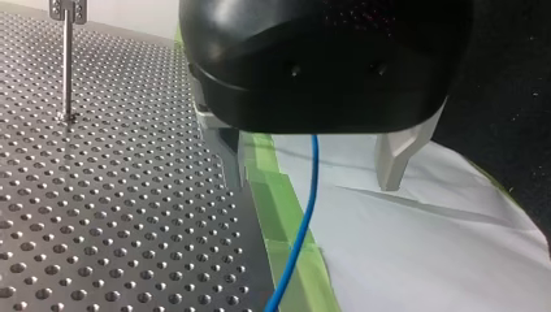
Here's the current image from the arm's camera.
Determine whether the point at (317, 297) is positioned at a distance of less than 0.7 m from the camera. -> Yes
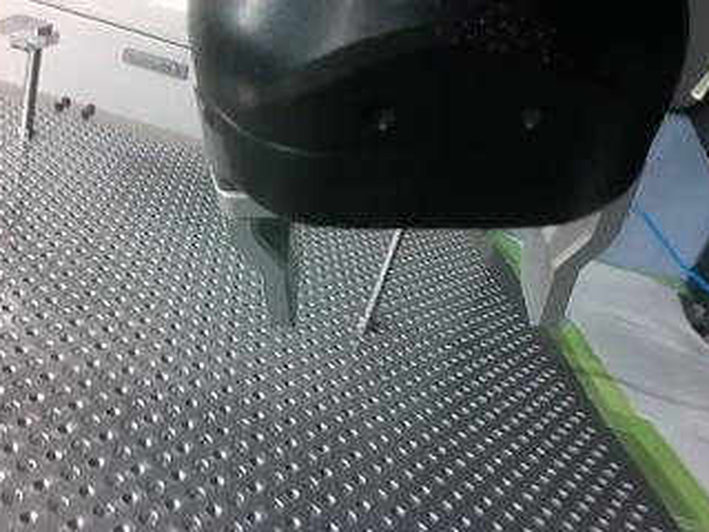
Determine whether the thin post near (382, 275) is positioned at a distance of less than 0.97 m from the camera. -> Yes
